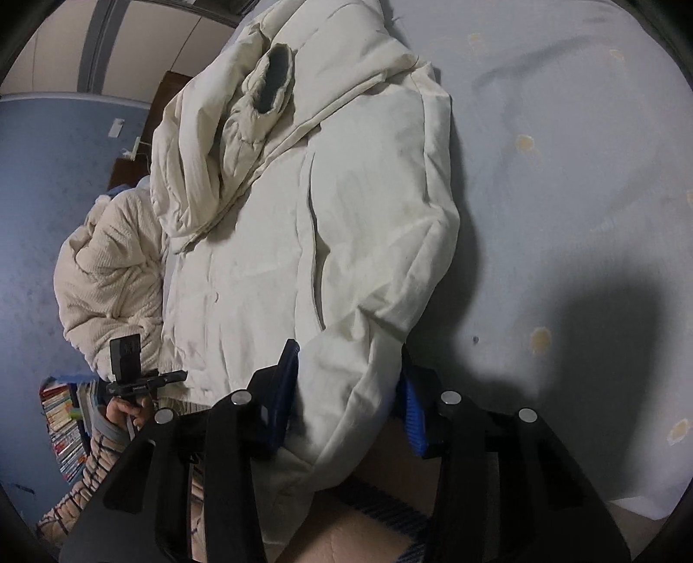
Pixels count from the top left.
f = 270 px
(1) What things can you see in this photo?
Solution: There is a cream garment, a grey sheet, a bunched-up cream fabric, a row of books, a person's hand on a black device, and black gripper jaws with blue pads.
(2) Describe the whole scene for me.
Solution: A cream garment is spread out on a grey sheet, and a black gripper with blue pads is pinching part of it. At the left, a person in a striped sleeve holds another black device near a bunched-up pale fabric. A blue wall and some books are visible in the background.
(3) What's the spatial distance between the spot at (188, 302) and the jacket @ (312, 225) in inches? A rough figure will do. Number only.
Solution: 13
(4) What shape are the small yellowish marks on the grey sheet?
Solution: They are roughly round.
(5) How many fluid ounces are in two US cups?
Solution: 16 fluid ounces
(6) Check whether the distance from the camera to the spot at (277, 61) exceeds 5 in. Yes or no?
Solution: yes
